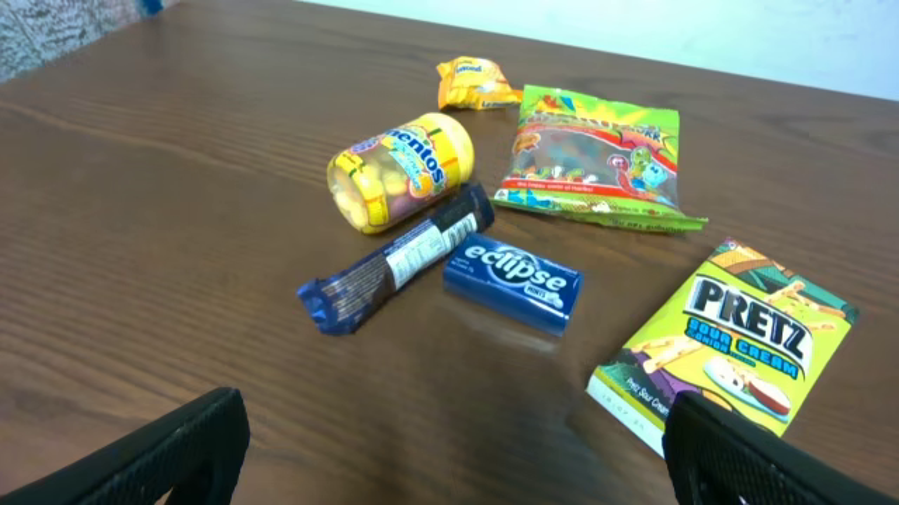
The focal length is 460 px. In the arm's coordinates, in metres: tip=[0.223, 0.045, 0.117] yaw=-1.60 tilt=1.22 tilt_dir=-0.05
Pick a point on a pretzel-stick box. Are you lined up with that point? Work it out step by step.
Pretzel-stick box: pixel (740, 337)
Where the gripper would land if it went straight down: below the picture
Gap right in the picture ≈ 0.153 m
Gap up in the picture ≈ 0.090 m
Picture right, in the arm's axes = (cos(yaw), sin(yaw)) = (cos(-1.60), sin(-1.60)) = (-0.029, -1.000)
Picture up, in the arm's axes = (-sin(yaw), cos(yaw)) = (1.000, -0.029)
Move = gap right · picture right + gap up · picture up = 0.153 · (-0.029, -1.000) + 0.090 · (1.000, -0.029) = (0.086, -0.156) m
Target = tip + move = (0.223, 0.045) + (0.086, -0.156) = (0.309, -0.111) m
Length of the move = √(0.086² + (-0.156)²) = 0.178 m
Lined up (within 0.02 m)? 0.178 ≥ 0.02, so no
